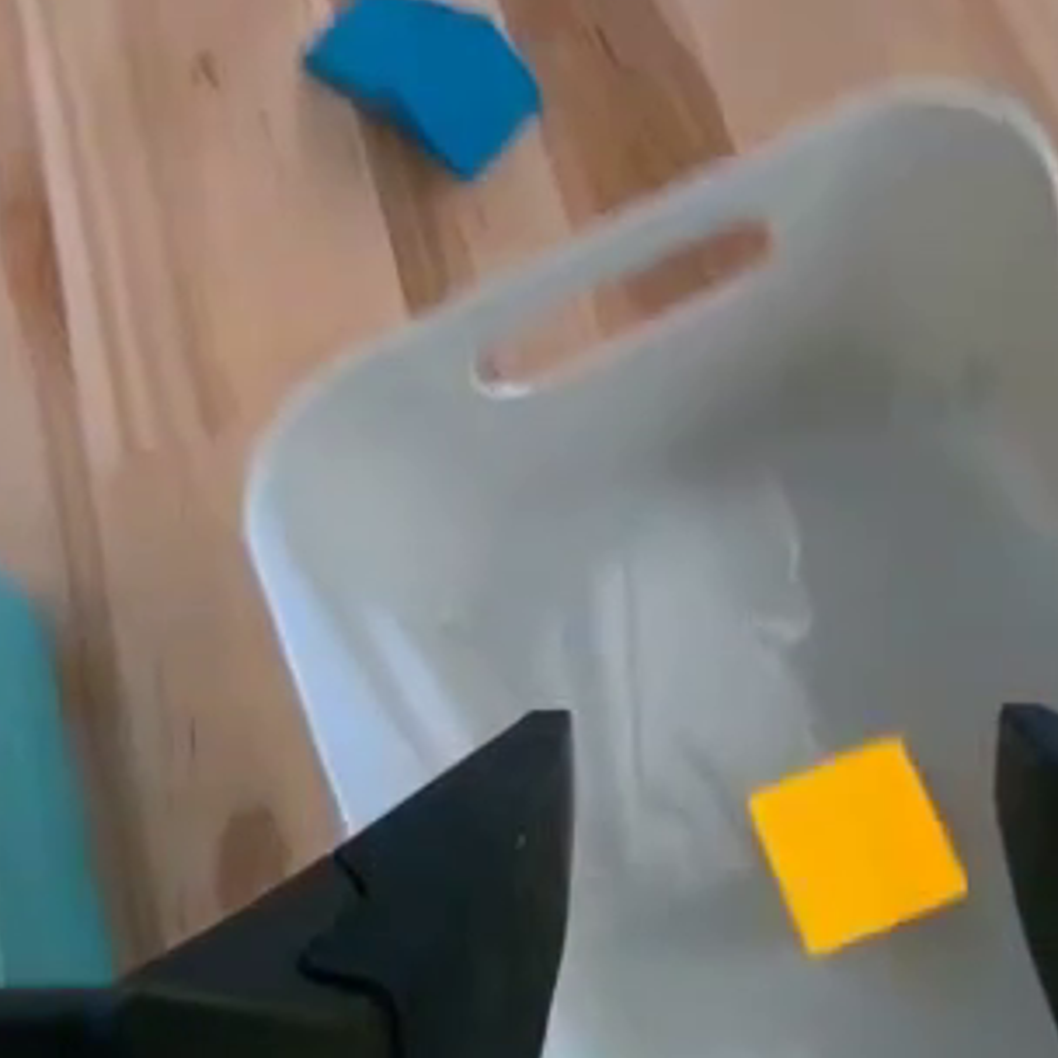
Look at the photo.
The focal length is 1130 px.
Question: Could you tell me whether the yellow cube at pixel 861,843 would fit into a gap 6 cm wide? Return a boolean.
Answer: True

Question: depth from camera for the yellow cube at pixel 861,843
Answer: Around 20.3 cm.

